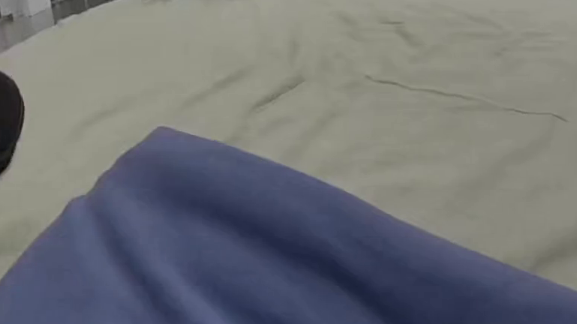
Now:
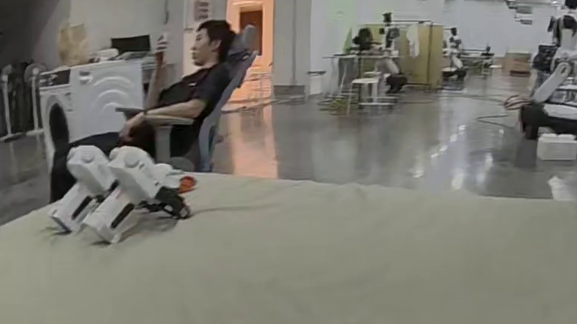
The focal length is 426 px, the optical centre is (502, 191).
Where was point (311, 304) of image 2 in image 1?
[484, 18]
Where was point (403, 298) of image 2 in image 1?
out of view
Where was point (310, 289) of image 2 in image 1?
[478, 11]
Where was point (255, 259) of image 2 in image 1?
out of view
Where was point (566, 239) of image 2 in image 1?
out of view
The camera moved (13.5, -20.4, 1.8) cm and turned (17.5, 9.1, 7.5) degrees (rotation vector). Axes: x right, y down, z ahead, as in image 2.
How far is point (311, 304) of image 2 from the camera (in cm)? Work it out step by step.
Same point in image 1: (484, 18)
Lens distortion: too large to triangulate
Depth ~ 54.0 cm
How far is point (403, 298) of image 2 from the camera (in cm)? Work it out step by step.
Same point in image 1: out of view, so can't triangulate
Depth ~ 58.2 cm
